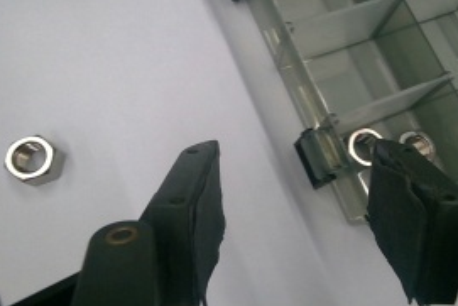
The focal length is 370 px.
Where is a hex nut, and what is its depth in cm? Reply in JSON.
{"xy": [34, 158], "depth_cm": 18.0}
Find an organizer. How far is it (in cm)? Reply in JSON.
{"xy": [413, 32], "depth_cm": 18.4}
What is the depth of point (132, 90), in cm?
19.5
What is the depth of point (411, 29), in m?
0.184
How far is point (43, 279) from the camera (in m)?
0.167
